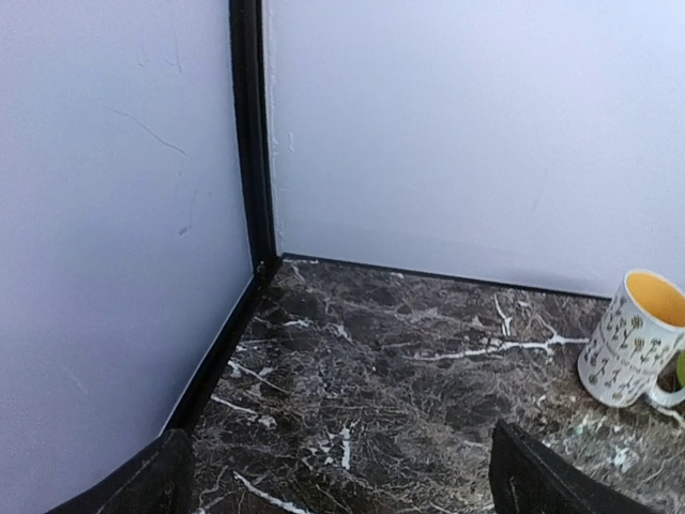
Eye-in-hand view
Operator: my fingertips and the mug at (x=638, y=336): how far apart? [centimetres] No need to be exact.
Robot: About 30 cm.
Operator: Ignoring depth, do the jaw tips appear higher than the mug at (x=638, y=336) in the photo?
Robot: No.
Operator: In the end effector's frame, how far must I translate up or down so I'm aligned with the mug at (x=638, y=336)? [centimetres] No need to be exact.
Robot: Down: 7 cm.
